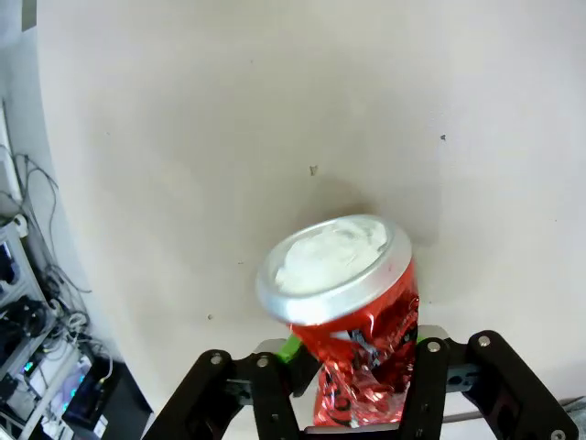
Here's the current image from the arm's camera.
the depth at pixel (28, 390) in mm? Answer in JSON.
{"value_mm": 1127}
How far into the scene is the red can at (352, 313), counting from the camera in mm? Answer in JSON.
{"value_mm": 95}
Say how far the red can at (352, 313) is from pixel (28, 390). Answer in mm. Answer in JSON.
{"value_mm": 1875}
